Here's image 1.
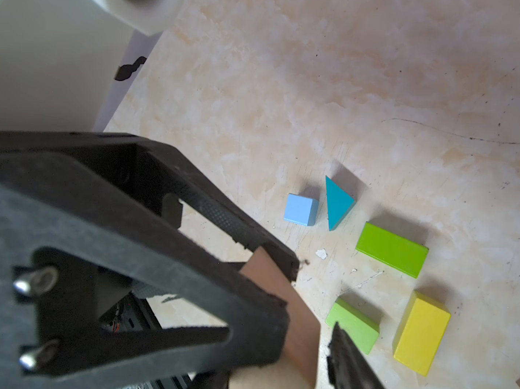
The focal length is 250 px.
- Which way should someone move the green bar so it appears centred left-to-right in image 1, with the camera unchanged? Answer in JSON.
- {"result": "left"}
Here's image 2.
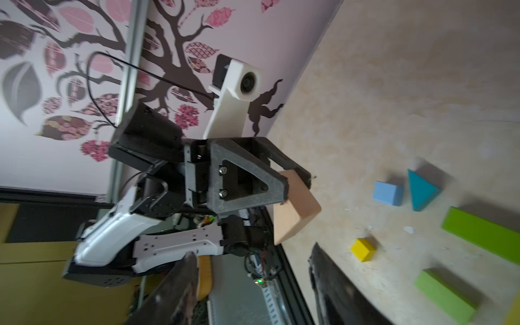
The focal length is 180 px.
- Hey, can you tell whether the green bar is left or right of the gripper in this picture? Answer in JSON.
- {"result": "right"}
